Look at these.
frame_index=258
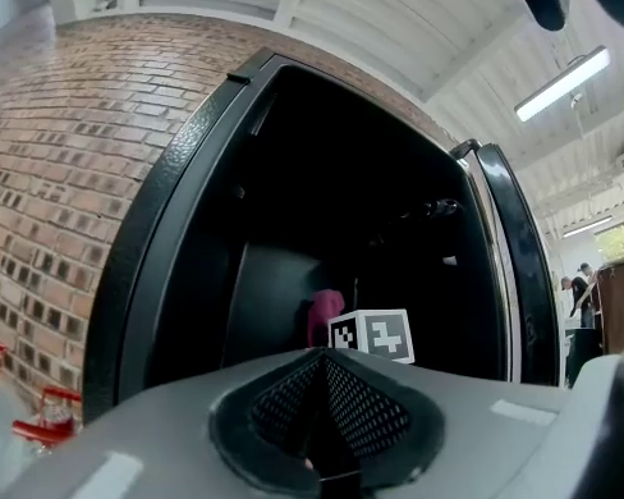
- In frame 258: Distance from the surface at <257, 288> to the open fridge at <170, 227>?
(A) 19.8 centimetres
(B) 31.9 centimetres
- (B) 31.9 centimetres
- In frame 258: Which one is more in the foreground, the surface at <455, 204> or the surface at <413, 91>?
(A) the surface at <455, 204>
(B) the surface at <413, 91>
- (A) the surface at <455, 204>
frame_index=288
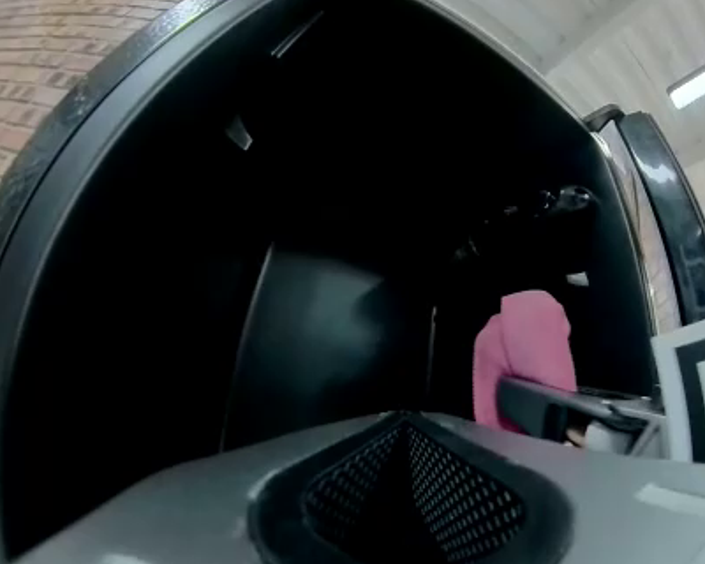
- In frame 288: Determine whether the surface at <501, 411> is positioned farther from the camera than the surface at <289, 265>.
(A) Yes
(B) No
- (B) No
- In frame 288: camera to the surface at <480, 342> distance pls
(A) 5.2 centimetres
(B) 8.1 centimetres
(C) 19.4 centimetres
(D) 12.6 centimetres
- (C) 19.4 centimetres
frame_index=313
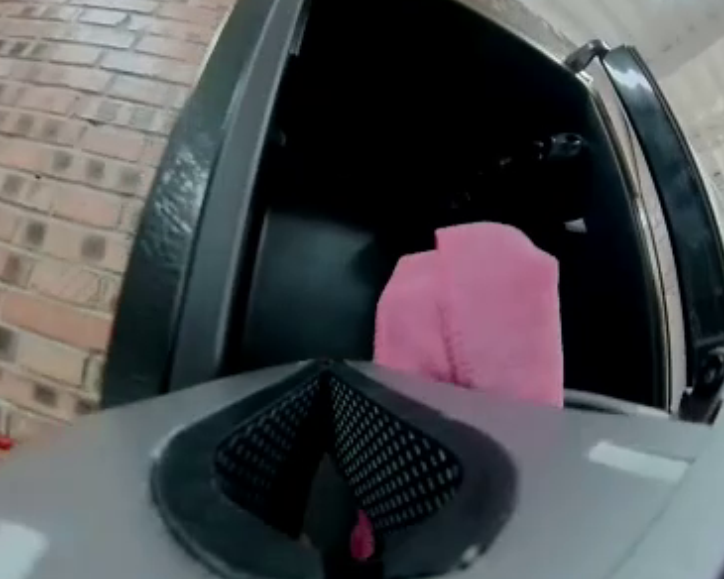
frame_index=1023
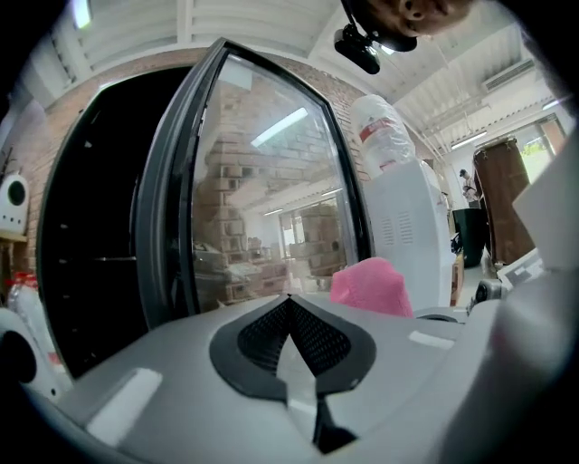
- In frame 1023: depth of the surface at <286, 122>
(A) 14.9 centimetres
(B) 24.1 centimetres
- (B) 24.1 centimetres
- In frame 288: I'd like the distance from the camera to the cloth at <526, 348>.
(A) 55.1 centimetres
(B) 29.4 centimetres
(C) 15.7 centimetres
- (C) 15.7 centimetres
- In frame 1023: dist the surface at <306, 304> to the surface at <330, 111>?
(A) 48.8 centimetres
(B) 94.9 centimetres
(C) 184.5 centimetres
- (A) 48.8 centimetres
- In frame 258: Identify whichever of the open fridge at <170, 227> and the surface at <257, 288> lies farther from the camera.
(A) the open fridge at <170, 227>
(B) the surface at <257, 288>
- (B) the surface at <257, 288>
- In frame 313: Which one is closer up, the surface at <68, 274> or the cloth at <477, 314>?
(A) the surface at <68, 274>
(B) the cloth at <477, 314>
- (B) the cloth at <477, 314>
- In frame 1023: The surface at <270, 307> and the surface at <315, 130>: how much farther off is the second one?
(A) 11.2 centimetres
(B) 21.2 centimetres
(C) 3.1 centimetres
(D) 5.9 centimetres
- (B) 21.2 centimetres
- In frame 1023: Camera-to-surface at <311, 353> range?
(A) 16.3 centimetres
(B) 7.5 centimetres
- (B) 7.5 centimetres
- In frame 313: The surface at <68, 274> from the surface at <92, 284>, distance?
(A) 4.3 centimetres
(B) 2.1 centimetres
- (A) 4.3 centimetres
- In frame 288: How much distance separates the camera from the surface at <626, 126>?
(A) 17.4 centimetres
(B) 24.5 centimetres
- (A) 17.4 centimetres
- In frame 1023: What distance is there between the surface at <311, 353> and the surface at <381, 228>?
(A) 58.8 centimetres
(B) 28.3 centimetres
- (A) 58.8 centimetres
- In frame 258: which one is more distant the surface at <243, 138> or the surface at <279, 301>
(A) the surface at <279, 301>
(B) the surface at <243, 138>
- (A) the surface at <279, 301>
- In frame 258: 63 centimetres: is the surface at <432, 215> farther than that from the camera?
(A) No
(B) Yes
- (A) No
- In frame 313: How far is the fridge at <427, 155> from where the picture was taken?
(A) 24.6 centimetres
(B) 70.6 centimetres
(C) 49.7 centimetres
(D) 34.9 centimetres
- (D) 34.9 centimetres
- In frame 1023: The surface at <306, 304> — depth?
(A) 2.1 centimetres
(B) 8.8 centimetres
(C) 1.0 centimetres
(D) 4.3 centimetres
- (B) 8.8 centimetres
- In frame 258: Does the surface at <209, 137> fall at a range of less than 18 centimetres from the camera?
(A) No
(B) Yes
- (B) Yes
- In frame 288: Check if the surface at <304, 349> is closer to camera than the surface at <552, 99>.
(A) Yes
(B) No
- (B) No
